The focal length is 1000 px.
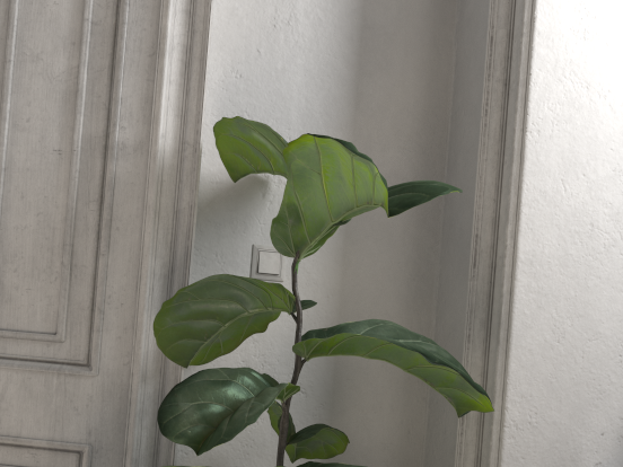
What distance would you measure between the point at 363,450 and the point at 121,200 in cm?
82

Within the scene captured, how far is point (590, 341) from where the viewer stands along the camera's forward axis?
2.15 m

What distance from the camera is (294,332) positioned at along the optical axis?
7.63 ft

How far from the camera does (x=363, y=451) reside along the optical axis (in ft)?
7.74

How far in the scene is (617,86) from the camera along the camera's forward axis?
2.20 metres

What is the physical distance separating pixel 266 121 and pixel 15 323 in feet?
2.45

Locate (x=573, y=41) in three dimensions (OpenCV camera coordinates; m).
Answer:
(0.55, -0.40, 2.17)

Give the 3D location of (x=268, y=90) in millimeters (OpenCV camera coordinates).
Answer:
(-102, -329, 2342)

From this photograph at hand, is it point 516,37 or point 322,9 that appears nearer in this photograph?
point 516,37

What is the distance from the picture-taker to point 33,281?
7.46ft

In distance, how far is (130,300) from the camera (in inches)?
87.7

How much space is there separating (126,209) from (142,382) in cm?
39

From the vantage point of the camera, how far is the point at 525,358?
2.10 meters

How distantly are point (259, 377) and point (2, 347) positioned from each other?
2.39 feet

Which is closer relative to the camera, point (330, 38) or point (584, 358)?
point (584, 358)

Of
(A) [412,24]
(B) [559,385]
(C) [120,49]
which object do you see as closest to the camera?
(B) [559,385]

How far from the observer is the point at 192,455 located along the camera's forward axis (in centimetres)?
223

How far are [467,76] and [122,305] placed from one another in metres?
0.97

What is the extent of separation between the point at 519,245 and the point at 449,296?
1.02 feet

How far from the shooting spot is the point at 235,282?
2.02 m

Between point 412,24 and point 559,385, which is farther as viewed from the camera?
point 412,24

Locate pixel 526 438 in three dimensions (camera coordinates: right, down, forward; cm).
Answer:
(44, 43, 209)

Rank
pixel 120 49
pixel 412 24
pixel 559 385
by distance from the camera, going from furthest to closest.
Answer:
1. pixel 412 24
2. pixel 120 49
3. pixel 559 385
